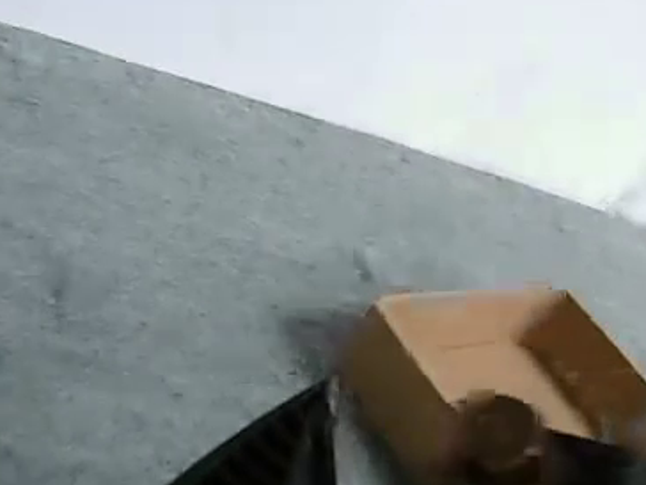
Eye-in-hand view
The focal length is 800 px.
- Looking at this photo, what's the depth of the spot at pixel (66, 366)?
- Its depth is about 26.9 cm.
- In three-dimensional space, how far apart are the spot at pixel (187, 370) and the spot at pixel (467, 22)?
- Just about 32.3 cm.
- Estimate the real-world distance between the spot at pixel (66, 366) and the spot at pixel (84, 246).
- Around 6.5 cm, point to point.
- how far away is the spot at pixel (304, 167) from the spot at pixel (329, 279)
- Just about 9.9 cm.
